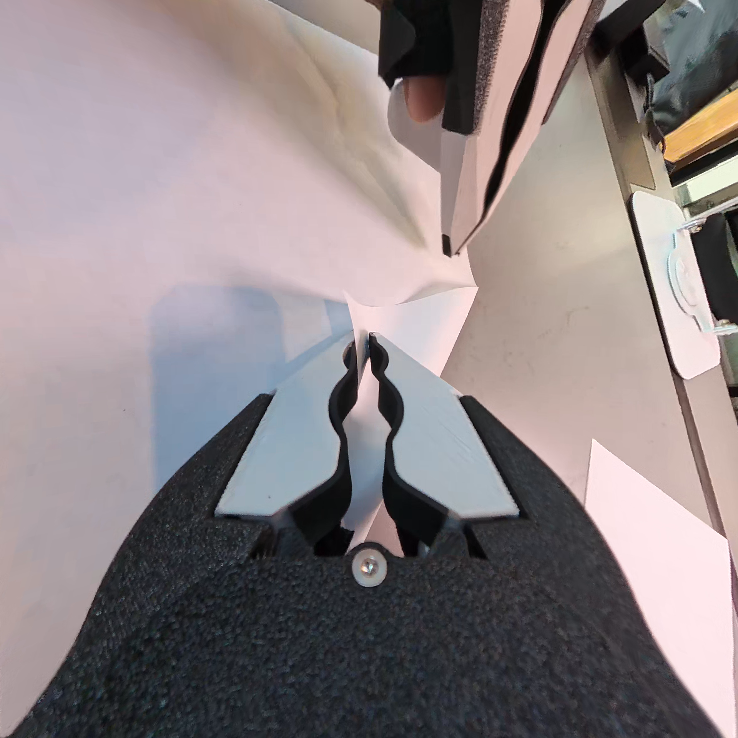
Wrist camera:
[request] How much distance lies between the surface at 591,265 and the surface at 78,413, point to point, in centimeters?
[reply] 37.3 cm
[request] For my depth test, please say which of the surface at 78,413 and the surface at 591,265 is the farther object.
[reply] the surface at 591,265
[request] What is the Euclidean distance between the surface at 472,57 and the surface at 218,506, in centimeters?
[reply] 14.9 cm
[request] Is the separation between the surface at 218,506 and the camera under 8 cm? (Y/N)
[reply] Y
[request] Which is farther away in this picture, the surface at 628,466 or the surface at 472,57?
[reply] the surface at 628,466
